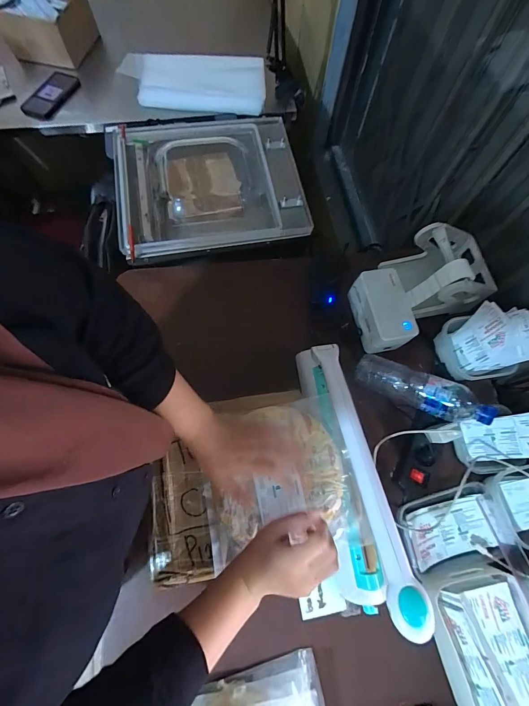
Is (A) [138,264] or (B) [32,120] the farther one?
(B) [32,120]

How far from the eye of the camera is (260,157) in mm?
746

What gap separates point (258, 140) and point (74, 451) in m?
0.805

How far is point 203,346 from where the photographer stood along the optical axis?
0.795 metres

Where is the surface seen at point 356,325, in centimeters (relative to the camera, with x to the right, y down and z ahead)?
(18.8, -5.5, 64.7)

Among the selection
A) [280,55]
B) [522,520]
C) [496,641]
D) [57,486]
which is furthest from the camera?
[280,55]

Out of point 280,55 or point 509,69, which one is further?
point 280,55

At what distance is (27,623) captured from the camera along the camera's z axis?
182 millimetres

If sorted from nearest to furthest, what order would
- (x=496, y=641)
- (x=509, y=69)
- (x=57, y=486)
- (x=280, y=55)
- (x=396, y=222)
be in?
(x=57, y=486) < (x=496, y=641) < (x=509, y=69) < (x=280, y=55) < (x=396, y=222)

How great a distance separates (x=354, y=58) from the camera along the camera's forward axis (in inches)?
39.88

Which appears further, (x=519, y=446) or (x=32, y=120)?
(x=32, y=120)

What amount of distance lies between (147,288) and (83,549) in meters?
0.588

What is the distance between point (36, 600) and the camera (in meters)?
0.190

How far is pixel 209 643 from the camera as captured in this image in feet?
1.086

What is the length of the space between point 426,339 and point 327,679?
2.028 feet

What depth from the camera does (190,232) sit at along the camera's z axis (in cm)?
68.4

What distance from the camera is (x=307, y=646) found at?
50.4cm

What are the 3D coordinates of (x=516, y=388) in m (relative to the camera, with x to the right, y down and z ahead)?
(0.569, 0.080, 0.716)

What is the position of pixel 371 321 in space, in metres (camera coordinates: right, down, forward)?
(0.198, -0.058, 0.587)

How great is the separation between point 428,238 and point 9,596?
2.408 feet

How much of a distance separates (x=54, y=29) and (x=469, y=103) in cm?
113.3

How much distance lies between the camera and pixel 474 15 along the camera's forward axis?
0.670 meters

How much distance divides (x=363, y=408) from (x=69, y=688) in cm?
54.6
